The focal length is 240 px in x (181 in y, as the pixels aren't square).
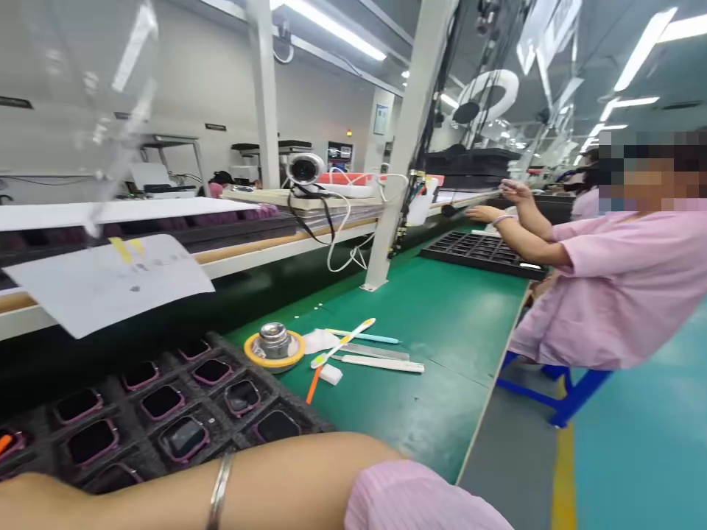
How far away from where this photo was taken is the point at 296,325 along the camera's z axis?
473mm

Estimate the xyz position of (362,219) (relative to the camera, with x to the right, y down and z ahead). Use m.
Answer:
(0.016, -0.129, 0.523)

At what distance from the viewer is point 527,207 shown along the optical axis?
103.5 centimetres

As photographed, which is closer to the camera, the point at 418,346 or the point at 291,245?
the point at 291,245

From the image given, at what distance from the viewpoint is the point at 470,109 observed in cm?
53.8

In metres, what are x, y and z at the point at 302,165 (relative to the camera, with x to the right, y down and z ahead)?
(-0.082, -0.210, 0.369)

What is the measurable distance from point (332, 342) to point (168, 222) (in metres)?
0.355

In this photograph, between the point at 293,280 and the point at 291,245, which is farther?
the point at 293,280

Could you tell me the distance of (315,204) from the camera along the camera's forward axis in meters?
0.378

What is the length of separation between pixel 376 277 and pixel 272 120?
0.662 m

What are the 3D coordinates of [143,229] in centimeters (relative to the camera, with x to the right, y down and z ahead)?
(-23.7, -5.4, 23.2)

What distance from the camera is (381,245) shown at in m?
0.601

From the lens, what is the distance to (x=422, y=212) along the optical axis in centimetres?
57.8

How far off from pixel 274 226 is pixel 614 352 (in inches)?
43.34

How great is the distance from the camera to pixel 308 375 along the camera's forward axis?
355 mm

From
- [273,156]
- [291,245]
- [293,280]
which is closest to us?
[291,245]

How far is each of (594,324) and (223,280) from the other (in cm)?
119.6

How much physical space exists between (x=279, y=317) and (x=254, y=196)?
1.126 ft

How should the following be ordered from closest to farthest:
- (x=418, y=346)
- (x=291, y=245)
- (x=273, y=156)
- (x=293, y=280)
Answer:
1. (x=291, y=245)
2. (x=418, y=346)
3. (x=273, y=156)
4. (x=293, y=280)

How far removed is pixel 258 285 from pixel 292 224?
1.806 ft

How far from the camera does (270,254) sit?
34.5 cm

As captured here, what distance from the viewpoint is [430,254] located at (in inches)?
36.97
